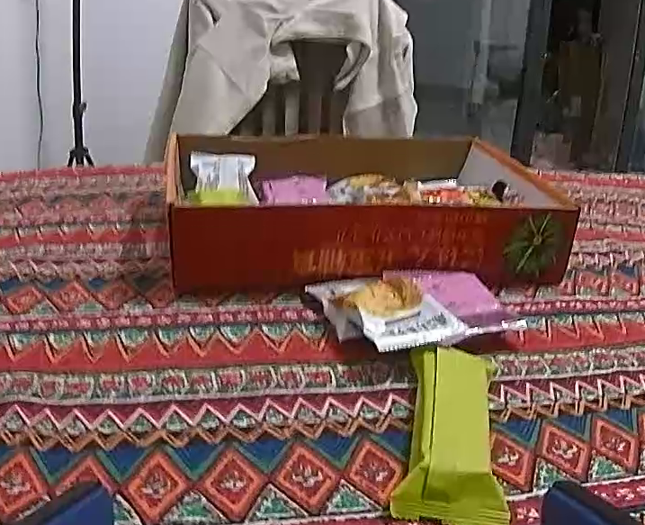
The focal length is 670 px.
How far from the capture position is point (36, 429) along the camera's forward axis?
32.3cm

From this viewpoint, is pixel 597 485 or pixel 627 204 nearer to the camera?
pixel 597 485

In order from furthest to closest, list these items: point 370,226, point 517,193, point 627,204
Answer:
1. point 627,204
2. point 517,193
3. point 370,226

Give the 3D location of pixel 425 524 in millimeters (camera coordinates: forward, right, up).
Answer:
(284, 46, -117)

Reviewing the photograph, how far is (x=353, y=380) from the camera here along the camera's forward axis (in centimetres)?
39.0

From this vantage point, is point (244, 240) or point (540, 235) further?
point (540, 235)

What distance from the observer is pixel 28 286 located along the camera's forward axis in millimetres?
476

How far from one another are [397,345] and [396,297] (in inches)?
1.76

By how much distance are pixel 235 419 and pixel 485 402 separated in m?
0.134

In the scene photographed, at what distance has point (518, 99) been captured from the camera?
2.318 meters

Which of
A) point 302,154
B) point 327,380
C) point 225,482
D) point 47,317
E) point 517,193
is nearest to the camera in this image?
point 225,482

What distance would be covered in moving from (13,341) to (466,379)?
0.929ft

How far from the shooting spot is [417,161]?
70.7cm

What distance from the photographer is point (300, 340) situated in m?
0.429

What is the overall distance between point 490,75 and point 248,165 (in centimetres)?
197.0

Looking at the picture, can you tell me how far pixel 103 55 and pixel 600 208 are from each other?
1515mm

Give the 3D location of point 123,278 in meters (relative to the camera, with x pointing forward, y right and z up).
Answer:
(0.496, -0.151, -0.011)

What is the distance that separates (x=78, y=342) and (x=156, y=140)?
1083 millimetres

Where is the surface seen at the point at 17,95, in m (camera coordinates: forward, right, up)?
(1.604, -0.796, 0.450)

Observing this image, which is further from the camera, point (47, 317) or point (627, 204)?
point (627, 204)

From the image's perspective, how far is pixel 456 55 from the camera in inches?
95.81

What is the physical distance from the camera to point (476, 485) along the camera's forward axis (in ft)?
0.950

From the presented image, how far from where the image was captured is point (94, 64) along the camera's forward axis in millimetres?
1798
